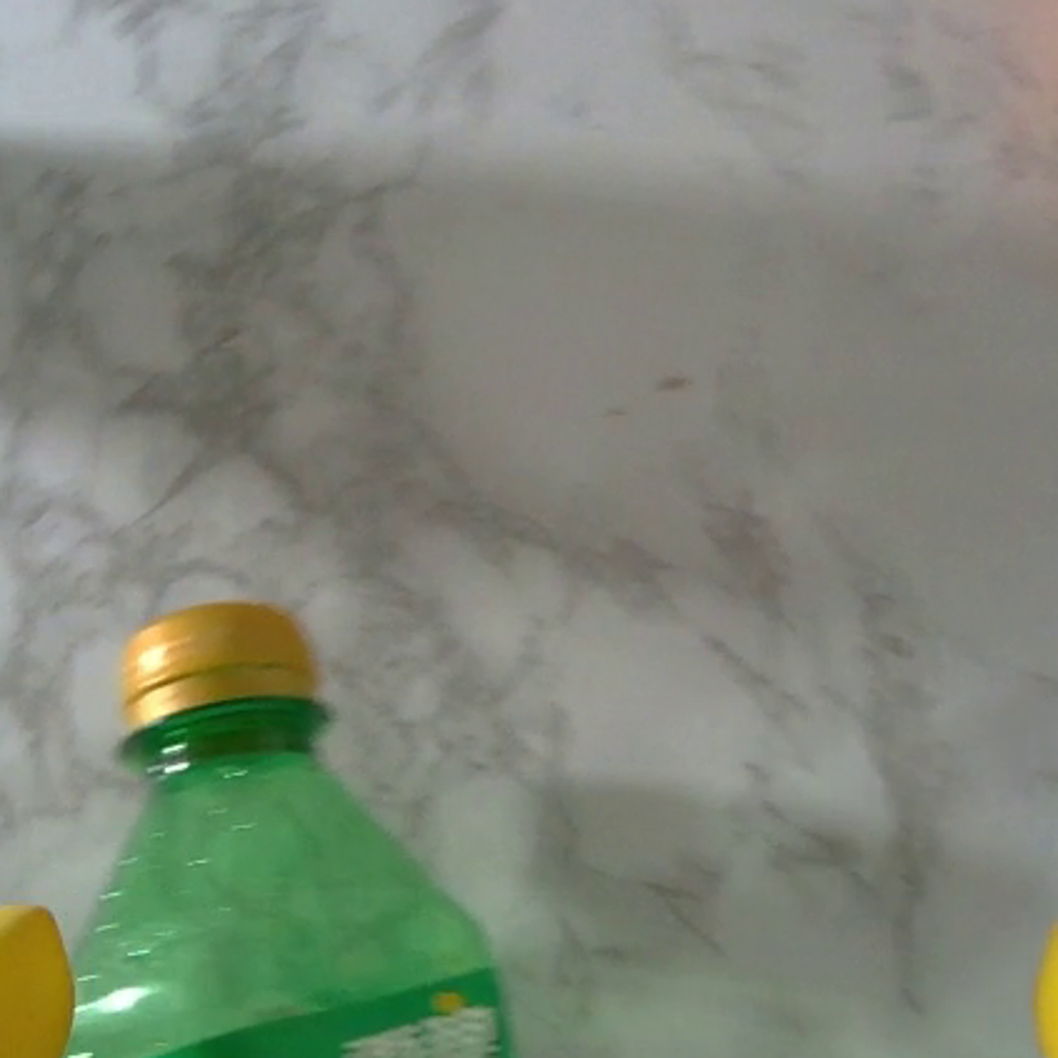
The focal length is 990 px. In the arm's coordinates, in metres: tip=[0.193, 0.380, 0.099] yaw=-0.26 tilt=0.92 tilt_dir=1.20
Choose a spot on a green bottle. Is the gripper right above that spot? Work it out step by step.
Green bottle: pixel (288, 1006)
Going straight down, the gripper lands at: (510, 1000)
Error right in the picture ≈ -0.027 m
Error up in the picture ≈ -0.002 m
Picture right, in the arm's axes = (cos(yaw), sin(yaw)) = (cos(-0.26), sin(-0.26)) = (0.966, -0.257)
Picture up, in the arm's axes = (-sin(yaw), cos(yaw)) = (0.257, 0.966)
Move = error right × picture right + error up × picture up = -0.027 × (0.966, -0.257) + (-0.002) × (0.257, 0.966) = (-0.027, 0.005) m
New position = tip + move = (0.193, 0.380) + (-0.027, 0.005) = (0.166, 0.385) m
Distance to move = √((-0.027)² + 0.005²) = 0.027 m
Lined up (within 0.02 m)? 0.027 ≥ 0.02, so no
